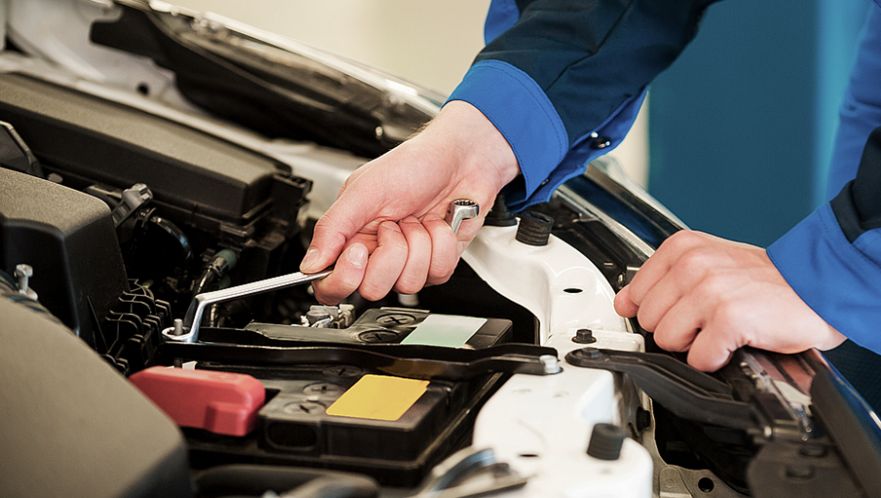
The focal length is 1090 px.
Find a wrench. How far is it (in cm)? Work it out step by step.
Position in the image: (276, 283)
Opposite edges: (163, 330), (478, 207)
Apparent span = sqrt((478 - 163)^2 + (330 - 207)^2) = 338 px
Actual span ≈ 26.0 cm
Distance = focal length * actual span / apparent span = 1090 * 26.0 / 338 = 83.8 cm
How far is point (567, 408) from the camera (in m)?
0.699
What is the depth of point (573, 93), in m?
1.092
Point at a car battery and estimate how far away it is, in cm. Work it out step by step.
Position in the image: (355, 402)
Opposite edges: (186, 434), (501, 375)
Apparent span = sqrt((501 - 186)^2 + (434 - 375)^2) = 320 px
Actual span ≈ 20.5 cm
Distance = focal length * actual span / apparent span = 1090 * 20.5 / 320 = 69.8 cm
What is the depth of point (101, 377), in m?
0.610
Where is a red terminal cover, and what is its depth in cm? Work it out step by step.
Position in the image: (204, 398)
Opposite edges: (128, 379), (259, 409)
Apparent span = sqrt((259 - 128)^2 + (409 - 379)^2) = 134 px
Actual span ≈ 8.5 cm
Distance = focal length * actual span / apparent span = 1090 * 8.5 / 134 = 69.1 cm
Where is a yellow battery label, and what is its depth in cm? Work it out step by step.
Position in the image: (379, 398)
Opposite edges: (327, 409), (427, 386)
Apparent span = sqrt((427 - 327)^2 + (409 - 386)^2) = 103 px
Actual span ≈ 6.7 cm
Distance = focal length * actual span / apparent span = 1090 * 6.7 / 103 = 70.9 cm
